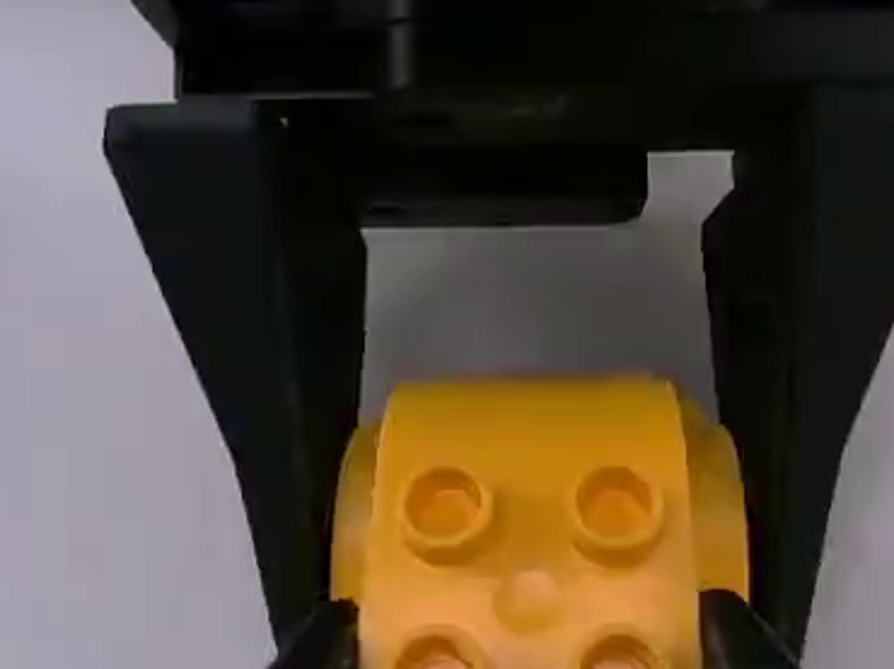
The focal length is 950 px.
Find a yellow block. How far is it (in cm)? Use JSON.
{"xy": [535, 532], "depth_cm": 9.2}
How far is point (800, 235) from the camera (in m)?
0.109
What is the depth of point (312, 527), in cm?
11.8
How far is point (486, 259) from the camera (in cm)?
19.2
